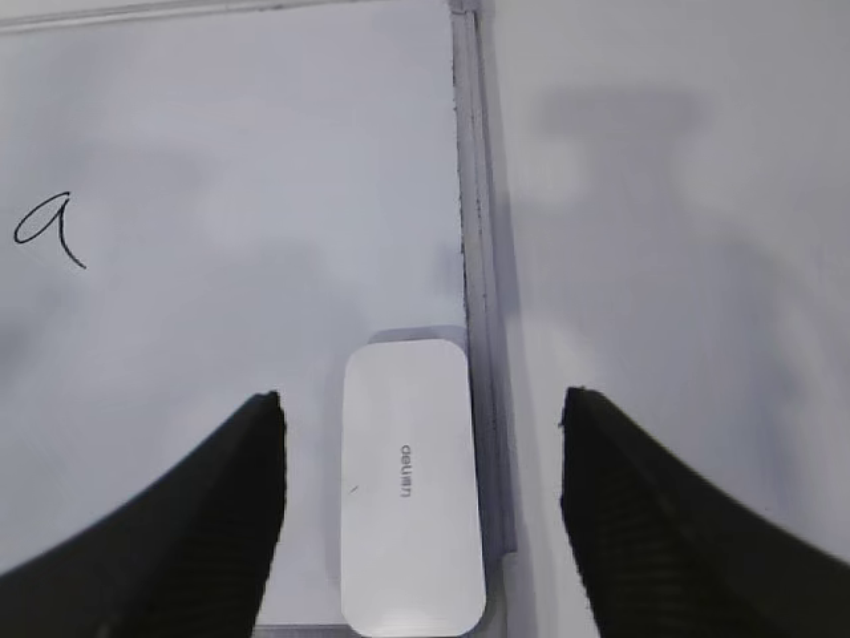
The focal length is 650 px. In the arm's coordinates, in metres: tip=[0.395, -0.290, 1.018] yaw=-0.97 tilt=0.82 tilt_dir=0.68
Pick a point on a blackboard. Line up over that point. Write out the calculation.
Blackboard: pixel (239, 160)
Where the gripper would land: (448, 508)
Offset right in the image ≈ -0.133 m
Offset up in the image ≈ 0.226 m
Image right, in the arm's axes = (cos(yaw), sin(yaw)) = (cos(-0.97), sin(-0.97)) = (0.565, -0.825)
Image up, in the arm's axes = (-sin(yaw), cos(yaw)) = (0.825, 0.565)
Move = offset right * image right + offset up * image up = -0.133 * (0.565, -0.825) + 0.226 * (0.825, 0.565) = (0.111, 0.237) m
Goal = tip + move = (0.395, -0.290) + (0.111, 0.237) = (0.506, -0.053) m
Distance to move = sqrt(0.111^2 + 0.237^2) = 0.262 m
Lined up to begin with (within 0.02 m)? 0.262 >= 0.02, so no
